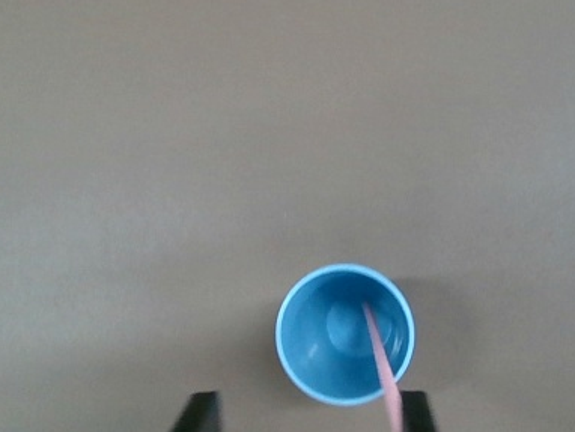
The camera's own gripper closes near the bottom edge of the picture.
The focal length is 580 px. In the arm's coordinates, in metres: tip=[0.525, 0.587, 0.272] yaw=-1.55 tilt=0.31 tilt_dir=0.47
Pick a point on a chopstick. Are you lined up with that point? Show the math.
Chopstick: at (383, 371)
Going straight down, the gripper lands at: (374, 351)
Error right in the image ≈ 0.007 m
Error up in the image ≈ -0.010 m
Image right, in the arm's axes = (cos(yaw), sin(yaw)) = (cos(-1.55), sin(-1.55)) = (0.021, -1.000)
Image up, in the arm's axes = (-sin(yaw), cos(yaw)) = (1.000, 0.021)
Move = error right · image right + error up · image up = 0.007 · (0.021, -1.000) + (-0.010) · (1.000, 0.021) = (-0.010, -0.007) m
New position = tip + move = (0.525, 0.587) + (-0.010, -0.007) = (0.515, 0.580) m
Length of the move = √((-0.010)² + (-0.007)²) = 0.012 m
Lined up (within 0.02 m)? 0.012 < 0.02, so yes
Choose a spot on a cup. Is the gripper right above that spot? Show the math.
Cup: at (330, 334)
Going straight down, the gripper lands at: (374, 351)
Error right in the image ≈ -0.036 m
Error up in the image ≈ 0.008 m
Image right, in the arm's axes = (cos(yaw), sin(yaw)) = (cos(-1.55), sin(-1.55)) = (0.021, -1.000)
Image up, in the arm's axes = (-sin(yaw), cos(yaw)) = (1.000, 0.021)
Move = error right · image right + error up · image up = -0.036 · (0.021, -1.000) + 0.008 · (1.000, 0.021) = (0.007, 0.036) m
New position = tip + move = (0.525, 0.587) + (0.007, 0.036) = (0.532, 0.623) m
Length of the move = √(0.007² + 0.036²) = 0.037 m
Lined up (within 0.02 m)? 0.037 ≥ 0.02, so no
